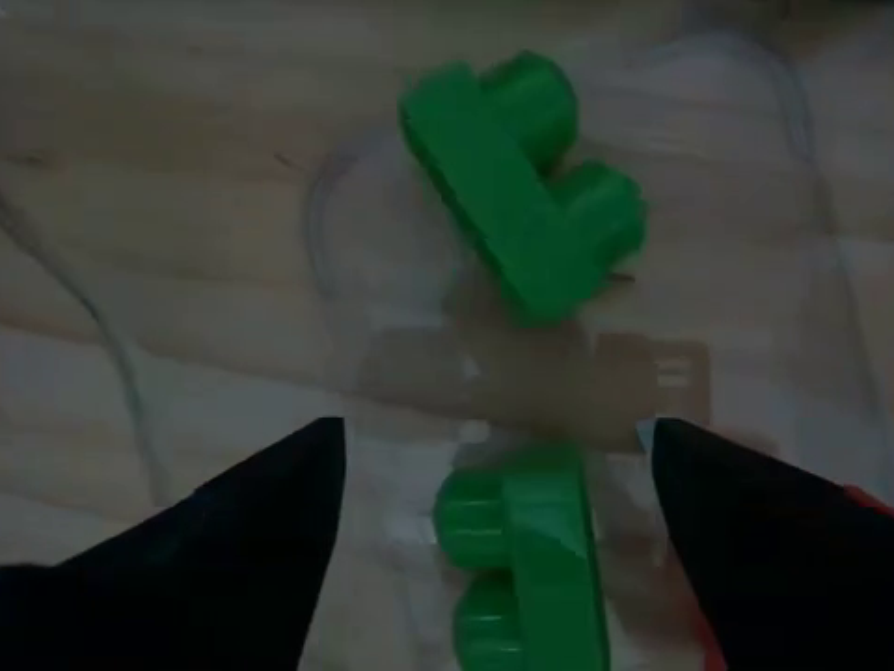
Ignoring sideways offset, the green block at (488, 127) is ahead of the fingertips along the tool axis by 5.9 centimeters.
In the gripper's frame, the green block at (488, 127)'s up/down displacement from the approach line is 5.2 centimeters up.
